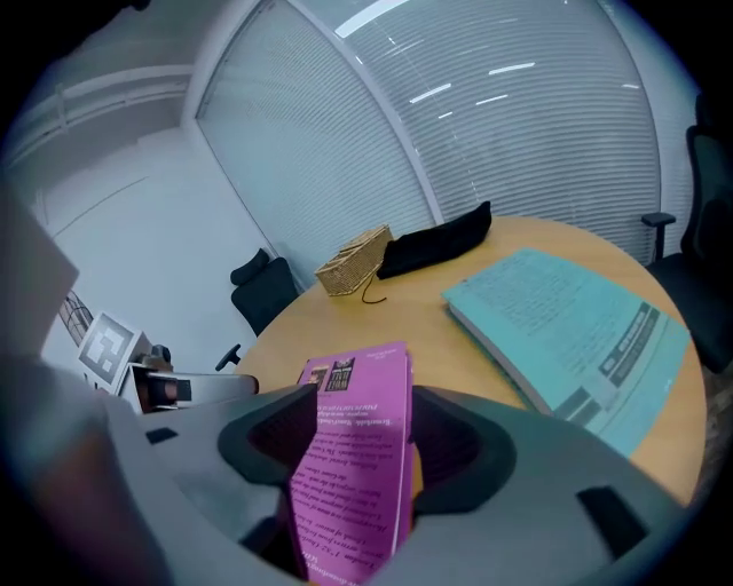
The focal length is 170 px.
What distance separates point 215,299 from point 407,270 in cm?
127.4

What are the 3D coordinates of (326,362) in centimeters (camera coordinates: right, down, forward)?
(-5.9, 9.4, 23.8)

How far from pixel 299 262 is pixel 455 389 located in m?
1.176

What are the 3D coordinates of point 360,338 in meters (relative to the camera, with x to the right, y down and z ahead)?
(-0.013, 0.073, 0.302)

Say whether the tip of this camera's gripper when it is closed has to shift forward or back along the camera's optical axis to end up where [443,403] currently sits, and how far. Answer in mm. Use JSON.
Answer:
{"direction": "back", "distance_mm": 42}

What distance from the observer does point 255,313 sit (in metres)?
1.099

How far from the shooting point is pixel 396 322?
29.0 centimetres

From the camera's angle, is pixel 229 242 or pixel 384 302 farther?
pixel 229 242

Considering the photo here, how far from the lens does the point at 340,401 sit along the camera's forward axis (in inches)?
6.86

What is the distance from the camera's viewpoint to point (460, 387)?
0.153m

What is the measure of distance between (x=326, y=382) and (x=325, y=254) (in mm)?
890

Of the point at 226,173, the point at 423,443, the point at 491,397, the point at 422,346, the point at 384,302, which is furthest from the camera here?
the point at 226,173

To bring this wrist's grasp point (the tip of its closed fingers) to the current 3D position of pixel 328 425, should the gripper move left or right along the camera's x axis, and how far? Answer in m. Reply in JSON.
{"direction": "left", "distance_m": 0.034}

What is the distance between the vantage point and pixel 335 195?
74.1cm

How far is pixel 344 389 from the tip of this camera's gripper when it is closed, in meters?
0.098

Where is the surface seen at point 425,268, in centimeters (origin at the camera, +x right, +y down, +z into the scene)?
(13.6, -6.7, 39.4)

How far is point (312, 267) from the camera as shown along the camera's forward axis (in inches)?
43.84

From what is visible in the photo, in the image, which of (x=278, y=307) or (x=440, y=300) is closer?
(x=440, y=300)

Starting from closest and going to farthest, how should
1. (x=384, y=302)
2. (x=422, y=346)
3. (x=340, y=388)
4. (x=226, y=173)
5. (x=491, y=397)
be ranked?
(x=491, y=397) → (x=340, y=388) → (x=422, y=346) → (x=384, y=302) → (x=226, y=173)

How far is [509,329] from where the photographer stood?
13.9 centimetres

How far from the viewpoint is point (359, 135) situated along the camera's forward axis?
0.537m

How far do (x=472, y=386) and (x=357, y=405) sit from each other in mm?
118

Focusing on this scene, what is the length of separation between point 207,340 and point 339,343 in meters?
1.204

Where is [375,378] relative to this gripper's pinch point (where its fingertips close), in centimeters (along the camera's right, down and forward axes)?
(1.5, 3.6, 7.3)

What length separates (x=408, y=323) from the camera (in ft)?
0.897

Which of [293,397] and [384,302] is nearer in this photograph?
[293,397]

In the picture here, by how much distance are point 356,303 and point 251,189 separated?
111.5 centimetres
